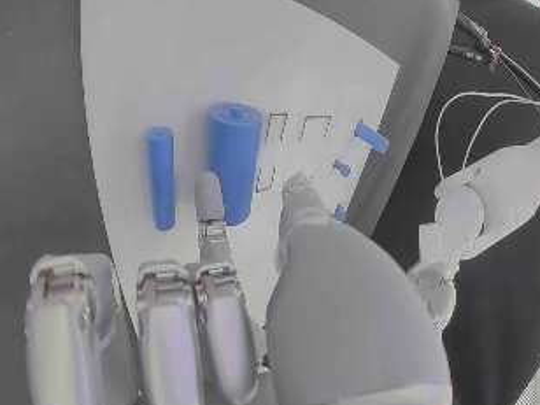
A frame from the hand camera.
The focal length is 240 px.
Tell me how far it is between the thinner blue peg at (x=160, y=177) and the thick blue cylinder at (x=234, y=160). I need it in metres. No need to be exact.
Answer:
0.04 metres
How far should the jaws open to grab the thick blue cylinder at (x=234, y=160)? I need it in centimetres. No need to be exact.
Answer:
3 centimetres
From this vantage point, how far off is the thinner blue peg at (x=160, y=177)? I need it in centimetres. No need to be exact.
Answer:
12 centimetres
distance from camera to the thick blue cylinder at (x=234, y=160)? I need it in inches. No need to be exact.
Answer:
5 inches
